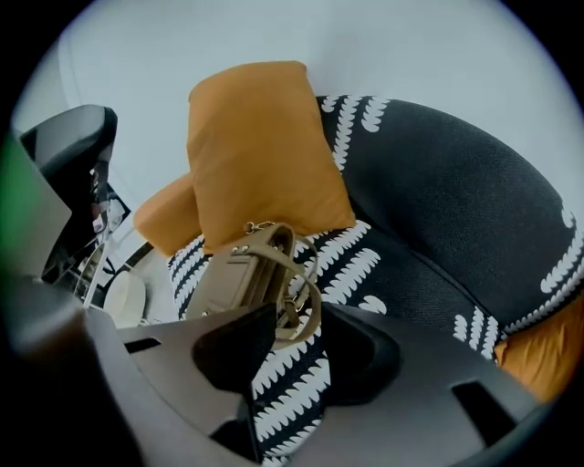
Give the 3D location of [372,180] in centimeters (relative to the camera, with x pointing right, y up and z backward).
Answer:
(18.5, 12.5, -28.5)

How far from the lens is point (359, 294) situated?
22.6 centimetres

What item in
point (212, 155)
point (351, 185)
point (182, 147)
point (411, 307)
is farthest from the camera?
point (182, 147)

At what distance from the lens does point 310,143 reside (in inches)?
10.30

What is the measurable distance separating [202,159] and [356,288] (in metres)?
0.425

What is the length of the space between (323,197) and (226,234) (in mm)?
235

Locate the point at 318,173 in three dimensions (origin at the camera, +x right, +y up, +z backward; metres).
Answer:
(0.055, 0.128, -0.279)

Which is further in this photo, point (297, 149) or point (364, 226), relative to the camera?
point (364, 226)

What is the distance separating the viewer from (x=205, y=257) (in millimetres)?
348

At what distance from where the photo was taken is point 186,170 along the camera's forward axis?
1.016 metres

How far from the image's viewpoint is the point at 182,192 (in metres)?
0.344

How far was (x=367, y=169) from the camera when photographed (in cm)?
28.4

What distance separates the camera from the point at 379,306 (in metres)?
0.206

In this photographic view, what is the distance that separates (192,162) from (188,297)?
1.112 feet

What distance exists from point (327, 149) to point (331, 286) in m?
0.294

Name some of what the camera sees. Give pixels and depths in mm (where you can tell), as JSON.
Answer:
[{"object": "seat", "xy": [439, 211]}, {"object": "backpack", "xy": [240, 273]}, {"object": "cushion", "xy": [259, 147], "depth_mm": 245}]

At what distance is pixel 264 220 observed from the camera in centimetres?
28.9

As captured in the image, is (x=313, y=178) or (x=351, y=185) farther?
(x=351, y=185)
